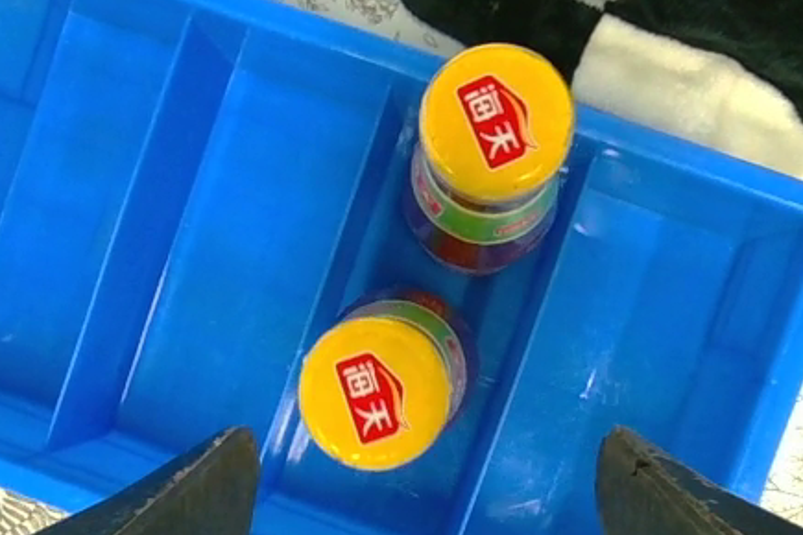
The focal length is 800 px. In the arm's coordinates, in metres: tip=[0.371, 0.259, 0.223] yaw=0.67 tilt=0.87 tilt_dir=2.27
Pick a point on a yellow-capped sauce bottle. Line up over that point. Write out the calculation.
Yellow-capped sauce bottle: at (497, 113)
Where the gripper would land: (427, 429)
Offset right in the picture ≈ 0.015 m
Offset up in the picture ≈ 0.066 m
Picture right, in the arm's axes = (cos(yaw), sin(yaw)) = (cos(0.67), sin(0.67)) = (0.784, 0.621)
Picture up, in the arm's axes = (-sin(yaw), cos(yaw)) = (-0.621, 0.784)
Move = offset right × picture right + offset up × picture up = 0.015 × (0.784, 0.621) + 0.066 × (-0.621, 0.784) = (-0.029, 0.061) m
Goal = tip + move = (0.371, 0.259) + (-0.029, 0.061) = (0.342, 0.320) m
Distance to move = √((-0.029)² + 0.061²) = 0.068 m
Lined up already (within 0.02 m)? 0.068 ≥ 0.02, so no
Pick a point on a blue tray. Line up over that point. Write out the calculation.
Blue tray: at (122, 355)
Where the gripper would land: (427, 429)
Offset right in the picture ≈ -0.144 m
Offset up in the picture ≈ 0.013 m
Picture right, in the arm's axes = (cos(yaw), sin(yaw)) = (cos(0.67), sin(0.67)) = (0.784, 0.621)
Picture up, in the arm's axes = (-sin(yaw), cos(yaw)) = (-0.621, 0.784)
Move = offset right × picture right + offset up × picture up = -0.144 × (0.784, 0.621) + 0.013 × (-0.621, 0.784) = (-0.121, -0.079) m
Goal = tip + move = (0.371, 0.259) + (-0.121, -0.079) = (0.250, 0.180) m
Distance to move = √((-0.121)² + (-0.079)²) = 0.145 m
Lined up already (within 0.02 m)? 0.145 ≥ 0.02, so no
